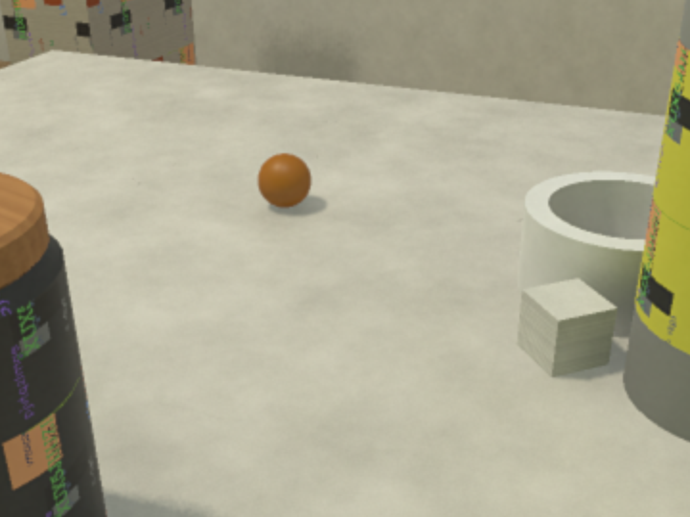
The photo places the block near (566, 326) at a depth of 16.2 inches.
The distance from the ball near (284, 180) to the block near (566, 326) is 8.9 inches.
Seen from the camera, the ball near (284, 180) lies at a depth of 22.6 inches.
The direct distance between point (269, 173) and point (83, 473) works out to 12.3 inches.
The estimated distance from point (328, 196) to point (163, 188) is 4.6 inches.
Point (12, 31) and point (627, 6) sit about 68.5 inches from each other.
